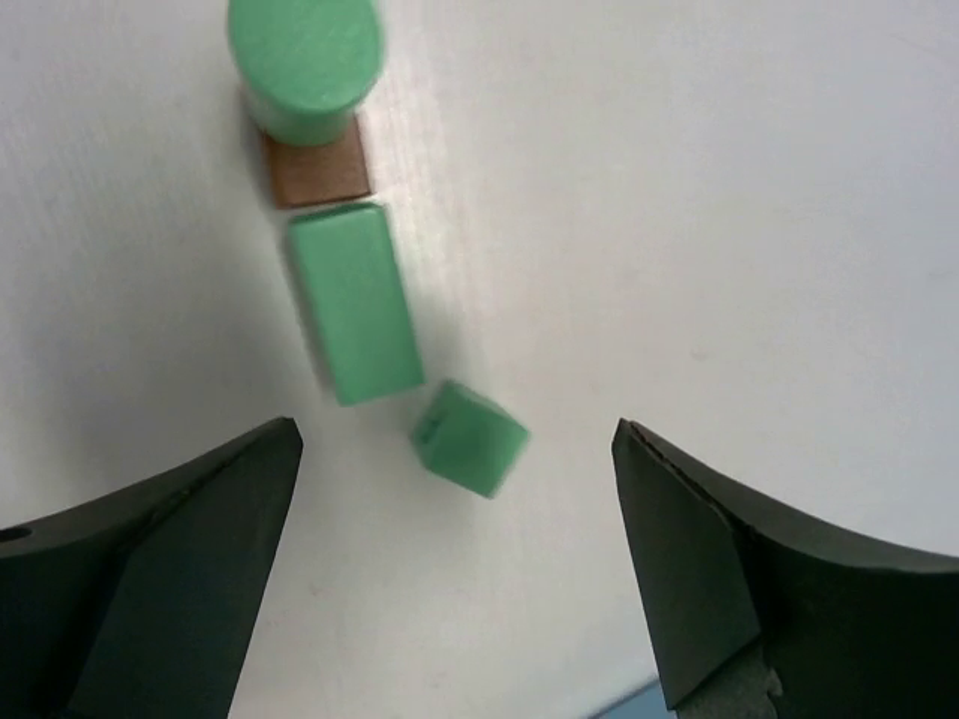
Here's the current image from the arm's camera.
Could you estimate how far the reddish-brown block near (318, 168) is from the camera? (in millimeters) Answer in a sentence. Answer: The distance from the camera to the reddish-brown block near (318, 168) is 170 mm.
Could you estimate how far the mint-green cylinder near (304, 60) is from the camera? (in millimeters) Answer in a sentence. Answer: The distance from the camera to the mint-green cylinder near (304, 60) is 110 mm.
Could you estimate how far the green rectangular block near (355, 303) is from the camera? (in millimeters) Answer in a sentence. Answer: The distance from the camera to the green rectangular block near (355, 303) is 183 mm.
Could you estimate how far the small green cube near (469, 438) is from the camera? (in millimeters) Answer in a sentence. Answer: The distance from the camera to the small green cube near (469, 438) is 206 mm.
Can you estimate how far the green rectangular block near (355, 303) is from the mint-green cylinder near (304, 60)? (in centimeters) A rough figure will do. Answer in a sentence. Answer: The actual distance between the mint-green cylinder near (304, 60) and the green rectangular block near (355, 303) is close to 8 cm.
